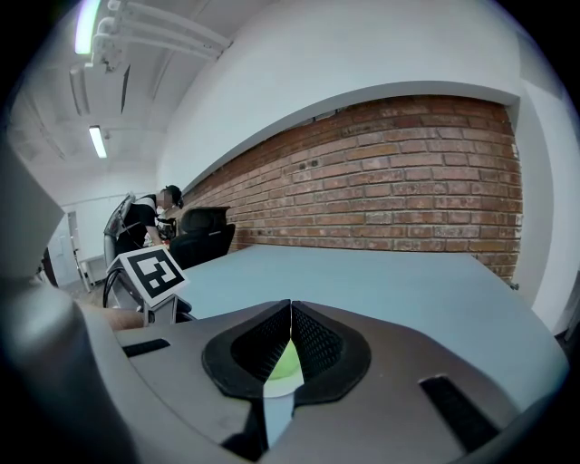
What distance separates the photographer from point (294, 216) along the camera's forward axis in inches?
29.05

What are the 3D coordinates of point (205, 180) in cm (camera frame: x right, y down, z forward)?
(-90.0, -53.2, 123.3)

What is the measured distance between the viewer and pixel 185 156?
1.177m

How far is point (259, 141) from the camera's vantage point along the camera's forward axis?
706 mm

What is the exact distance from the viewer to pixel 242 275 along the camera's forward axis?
1.548 feet

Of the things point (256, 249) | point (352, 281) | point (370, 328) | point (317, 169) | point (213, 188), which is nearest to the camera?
point (370, 328)

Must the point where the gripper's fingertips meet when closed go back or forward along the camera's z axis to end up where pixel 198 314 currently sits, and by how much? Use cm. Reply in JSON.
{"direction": "forward", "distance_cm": 15.6}

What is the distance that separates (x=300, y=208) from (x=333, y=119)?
1.556ft

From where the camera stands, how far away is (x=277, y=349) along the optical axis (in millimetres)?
84

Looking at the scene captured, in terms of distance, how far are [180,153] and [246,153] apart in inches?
46.94

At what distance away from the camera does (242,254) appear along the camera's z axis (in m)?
0.736

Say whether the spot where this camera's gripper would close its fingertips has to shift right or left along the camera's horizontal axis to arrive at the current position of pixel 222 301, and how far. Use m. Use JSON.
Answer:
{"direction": "left", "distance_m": 0.181}

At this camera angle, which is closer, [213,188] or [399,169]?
[399,169]

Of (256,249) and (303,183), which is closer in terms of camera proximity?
(303,183)

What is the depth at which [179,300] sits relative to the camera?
110mm

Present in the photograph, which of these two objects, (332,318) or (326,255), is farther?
(326,255)

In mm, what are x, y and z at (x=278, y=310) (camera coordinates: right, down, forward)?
(-9, 56, 89)

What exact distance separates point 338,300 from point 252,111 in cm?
93.5

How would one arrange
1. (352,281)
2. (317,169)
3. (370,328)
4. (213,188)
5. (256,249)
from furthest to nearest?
1. (213,188)
2. (256,249)
3. (317,169)
4. (352,281)
5. (370,328)

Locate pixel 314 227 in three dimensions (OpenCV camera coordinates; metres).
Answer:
(0.113, -0.020, 0.688)

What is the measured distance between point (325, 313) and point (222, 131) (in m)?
1.126

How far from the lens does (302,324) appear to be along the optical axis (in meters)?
0.087

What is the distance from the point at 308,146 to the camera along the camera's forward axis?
2.022ft

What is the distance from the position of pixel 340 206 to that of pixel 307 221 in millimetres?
186

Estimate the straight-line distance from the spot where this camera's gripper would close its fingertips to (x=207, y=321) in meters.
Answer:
0.059

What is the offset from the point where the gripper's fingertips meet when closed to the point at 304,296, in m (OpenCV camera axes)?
(0.037, 0.109, 0.215)

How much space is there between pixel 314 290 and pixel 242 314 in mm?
296
